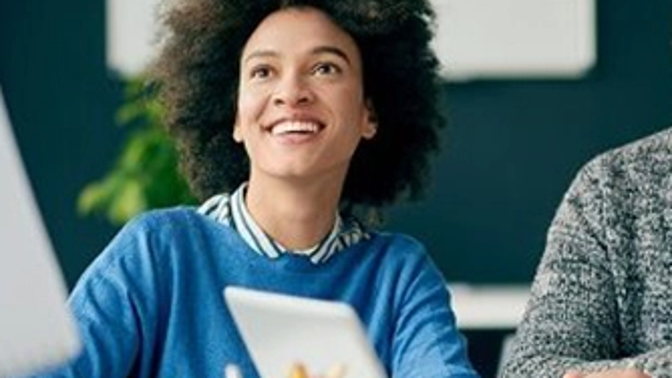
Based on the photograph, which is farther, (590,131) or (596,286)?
(590,131)

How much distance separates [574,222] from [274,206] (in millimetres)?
425

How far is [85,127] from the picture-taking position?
6.13 metres

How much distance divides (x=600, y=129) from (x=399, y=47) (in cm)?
299

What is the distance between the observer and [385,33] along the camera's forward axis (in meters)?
3.07

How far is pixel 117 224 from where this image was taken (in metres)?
5.99

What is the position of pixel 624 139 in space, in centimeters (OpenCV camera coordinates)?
(82, -14, 604)

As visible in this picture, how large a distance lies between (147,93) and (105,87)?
420 millimetres

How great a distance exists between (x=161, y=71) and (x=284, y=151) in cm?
39

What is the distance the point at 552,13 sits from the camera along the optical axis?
19.7ft

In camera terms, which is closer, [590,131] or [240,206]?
[240,206]

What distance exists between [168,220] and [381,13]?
431 mm

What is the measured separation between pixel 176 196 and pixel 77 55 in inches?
33.9

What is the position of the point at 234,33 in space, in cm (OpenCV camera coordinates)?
(-15, -23, 309)

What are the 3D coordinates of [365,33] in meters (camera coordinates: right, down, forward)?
(0.04, -0.22, 3.05)

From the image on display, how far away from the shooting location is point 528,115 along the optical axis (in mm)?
6041

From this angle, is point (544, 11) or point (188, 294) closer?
point (188, 294)

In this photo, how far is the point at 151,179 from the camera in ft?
17.9

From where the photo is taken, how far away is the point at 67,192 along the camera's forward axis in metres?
6.12

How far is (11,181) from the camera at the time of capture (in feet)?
4.89

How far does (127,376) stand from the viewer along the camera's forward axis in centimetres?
288
